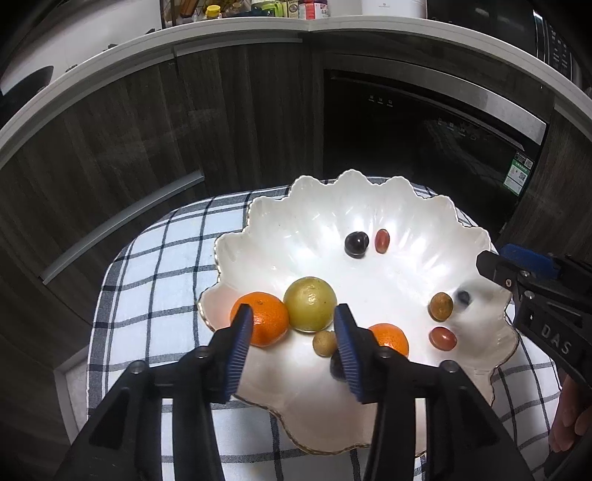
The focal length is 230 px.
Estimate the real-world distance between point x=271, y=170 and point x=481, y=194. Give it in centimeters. Just about 60.6 cm.
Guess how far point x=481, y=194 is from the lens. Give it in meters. I'd estimate 0.364 m.
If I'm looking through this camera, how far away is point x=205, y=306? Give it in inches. Roughly 6.1 in.
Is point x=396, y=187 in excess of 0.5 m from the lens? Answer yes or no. No
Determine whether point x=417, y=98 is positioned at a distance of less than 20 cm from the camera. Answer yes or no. No
